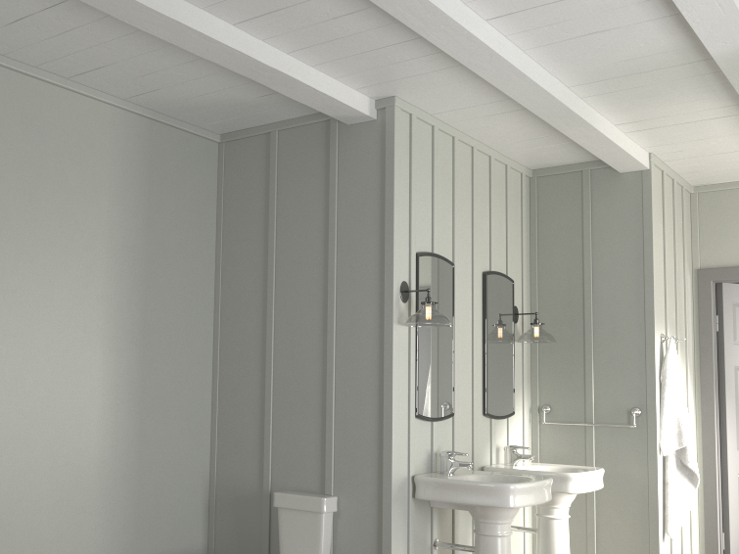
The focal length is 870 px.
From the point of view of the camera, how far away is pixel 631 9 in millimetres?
3477

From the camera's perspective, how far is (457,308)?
4844 mm

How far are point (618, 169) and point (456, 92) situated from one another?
159 centimetres

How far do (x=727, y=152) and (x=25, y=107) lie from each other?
4053mm

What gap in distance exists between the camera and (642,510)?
208 inches

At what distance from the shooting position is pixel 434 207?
15.4 feet

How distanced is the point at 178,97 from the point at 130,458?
1.86 metres

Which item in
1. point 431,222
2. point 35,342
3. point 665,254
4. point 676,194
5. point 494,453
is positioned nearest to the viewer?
point 35,342

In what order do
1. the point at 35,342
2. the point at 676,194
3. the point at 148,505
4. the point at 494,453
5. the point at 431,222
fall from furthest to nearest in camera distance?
1. the point at 676,194
2. the point at 494,453
3. the point at 431,222
4. the point at 148,505
5. the point at 35,342

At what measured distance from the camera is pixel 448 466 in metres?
4.46

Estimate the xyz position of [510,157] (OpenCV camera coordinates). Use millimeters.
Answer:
(868, -743, 5552)

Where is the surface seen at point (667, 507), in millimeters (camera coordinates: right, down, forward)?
(1749, 1369, 5312)

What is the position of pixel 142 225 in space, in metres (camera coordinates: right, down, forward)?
(-1.19, -0.27, 4.45)

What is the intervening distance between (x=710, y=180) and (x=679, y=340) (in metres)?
1.16

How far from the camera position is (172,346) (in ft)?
15.0

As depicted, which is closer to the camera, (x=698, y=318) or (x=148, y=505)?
(x=148, y=505)

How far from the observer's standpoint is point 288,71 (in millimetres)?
3826

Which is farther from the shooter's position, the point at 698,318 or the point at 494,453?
the point at 698,318

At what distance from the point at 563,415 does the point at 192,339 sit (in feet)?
7.92

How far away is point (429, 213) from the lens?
4.66m

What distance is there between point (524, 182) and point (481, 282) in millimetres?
954

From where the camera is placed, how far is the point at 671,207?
232 inches

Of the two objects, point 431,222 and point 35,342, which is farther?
point 431,222
